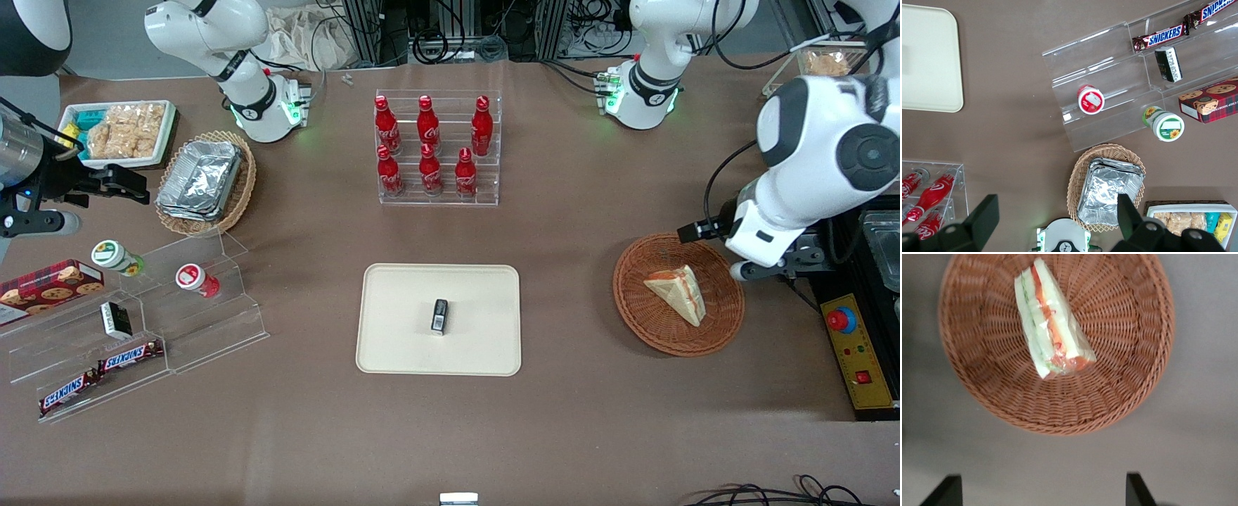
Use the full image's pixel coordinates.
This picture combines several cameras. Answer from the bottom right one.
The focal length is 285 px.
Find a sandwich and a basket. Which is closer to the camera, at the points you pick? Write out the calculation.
Sandwich: at (1050, 320), depth ≈ 29.7 cm
Basket: at (1126, 356), depth ≈ 40.1 cm
Compare the depths: 29.7 < 40.1
Closer to the camera: sandwich
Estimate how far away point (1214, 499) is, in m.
0.480
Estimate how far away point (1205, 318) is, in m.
0.393
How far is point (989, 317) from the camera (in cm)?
39.4
